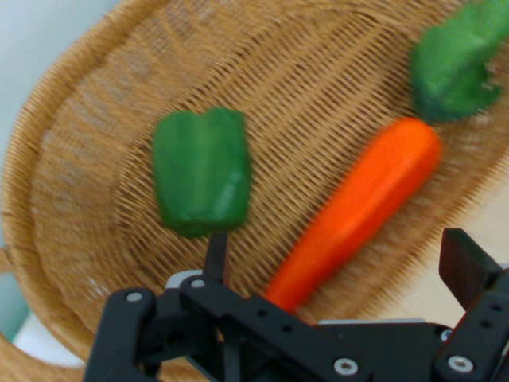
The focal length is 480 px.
Q1. How broad is the pepper? (Unit: cm) Reply in plain English.
A1. Around 6.0cm across.

